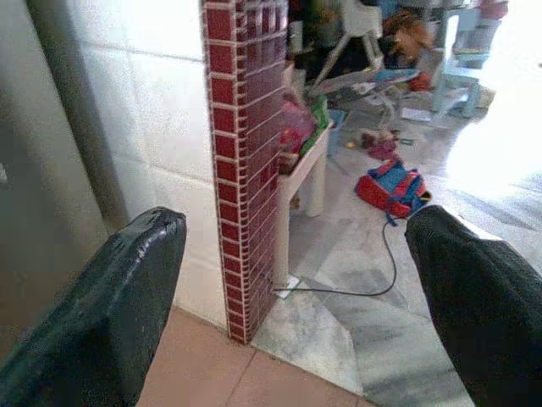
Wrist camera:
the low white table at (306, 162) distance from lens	36.6 inches
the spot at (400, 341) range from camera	35.0 inches
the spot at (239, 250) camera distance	28.3 inches
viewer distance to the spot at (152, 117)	25.4 inches
